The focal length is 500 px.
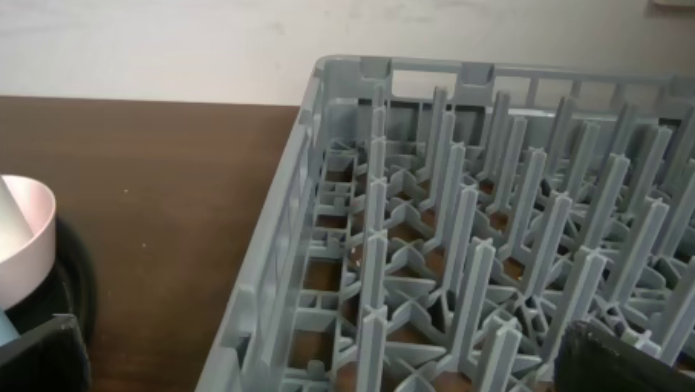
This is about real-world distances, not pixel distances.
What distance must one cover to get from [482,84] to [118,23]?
41.9 centimetres

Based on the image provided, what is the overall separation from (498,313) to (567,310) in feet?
0.177

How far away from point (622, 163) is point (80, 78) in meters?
0.592

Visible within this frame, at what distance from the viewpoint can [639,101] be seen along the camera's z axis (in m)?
0.466

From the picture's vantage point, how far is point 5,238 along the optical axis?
29.9 cm

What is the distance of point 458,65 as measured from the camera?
45.8 cm

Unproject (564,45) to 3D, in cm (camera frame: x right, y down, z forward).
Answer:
(24.9, -17.4, 57.4)

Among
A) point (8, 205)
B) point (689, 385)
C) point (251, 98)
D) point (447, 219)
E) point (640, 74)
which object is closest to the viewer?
point (689, 385)

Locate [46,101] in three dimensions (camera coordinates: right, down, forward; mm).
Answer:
(-378, -118, 593)

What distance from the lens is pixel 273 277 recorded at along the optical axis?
0.240 meters

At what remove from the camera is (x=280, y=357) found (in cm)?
26.8

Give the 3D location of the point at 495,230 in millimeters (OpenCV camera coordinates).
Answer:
(116, 26, 401)

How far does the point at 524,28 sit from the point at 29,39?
1.926ft

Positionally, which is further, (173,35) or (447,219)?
(173,35)

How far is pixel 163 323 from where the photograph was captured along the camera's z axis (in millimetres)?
319

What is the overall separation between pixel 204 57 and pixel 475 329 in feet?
1.490

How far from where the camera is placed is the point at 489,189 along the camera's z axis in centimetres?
46.6

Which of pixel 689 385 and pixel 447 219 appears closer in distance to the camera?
pixel 689 385

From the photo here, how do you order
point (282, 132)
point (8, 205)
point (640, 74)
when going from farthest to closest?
point (282, 132)
point (640, 74)
point (8, 205)

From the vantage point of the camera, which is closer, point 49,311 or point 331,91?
point 49,311

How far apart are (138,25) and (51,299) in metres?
0.363

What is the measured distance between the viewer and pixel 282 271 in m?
0.262

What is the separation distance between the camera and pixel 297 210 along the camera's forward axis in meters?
0.306
